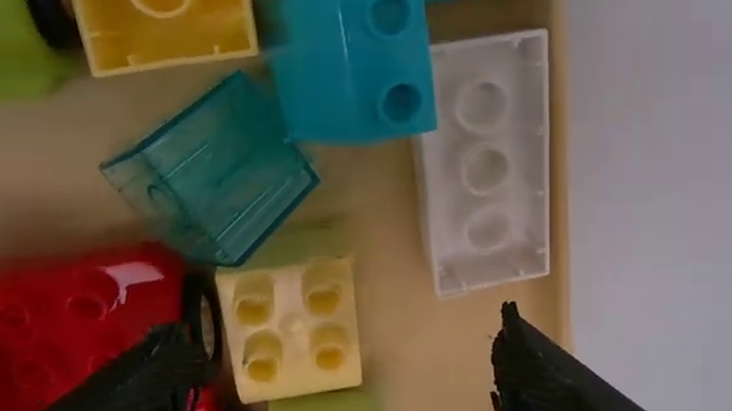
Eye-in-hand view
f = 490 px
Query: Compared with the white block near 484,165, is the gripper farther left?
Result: yes
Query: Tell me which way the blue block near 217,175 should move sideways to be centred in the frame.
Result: right
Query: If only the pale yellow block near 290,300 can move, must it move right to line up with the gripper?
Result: yes
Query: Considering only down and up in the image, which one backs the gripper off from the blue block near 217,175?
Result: down
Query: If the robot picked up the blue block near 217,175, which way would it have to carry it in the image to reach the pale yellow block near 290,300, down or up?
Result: down
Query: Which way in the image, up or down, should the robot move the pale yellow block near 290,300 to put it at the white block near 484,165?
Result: up
